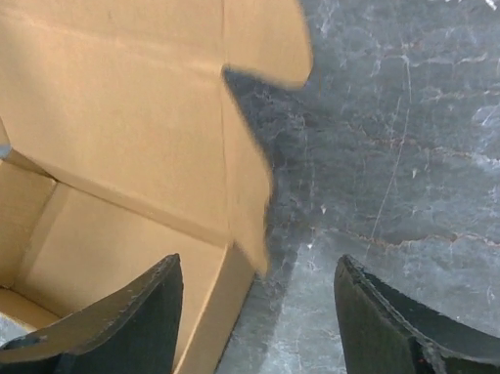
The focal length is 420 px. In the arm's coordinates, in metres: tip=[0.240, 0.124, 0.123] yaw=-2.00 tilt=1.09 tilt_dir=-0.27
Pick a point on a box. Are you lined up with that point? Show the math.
Box: pixel (67, 69)
Where the gripper would land if lowered vertically: (312, 275)
Offset right in the image ≈ -0.097 m
Offset up in the image ≈ 0.093 m
Image right, in the arm's axes = (cos(yaw), sin(yaw)) = (cos(-2.00), sin(-2.00)) = (-0.416, -0.909)
Image up, in the arm's axes = (-sin(yaw), cos(yaw)) = (0.909, -0.416)
Move = offset right × image right + offset up × image up = -0.097 × (-0.416, -0.909) + 0.093 × (0.909, -0.416) = (0.125, 0.049) m
New position = tip + move = (0.240, 0.124) + (0.125, 0.049) = (0.365, 0.173) m
Length of the move = √(0.125² + 0.049²) = 0.134 m
Lined up (within 0.02 m)? 0.134 ≥ 0.02, so no
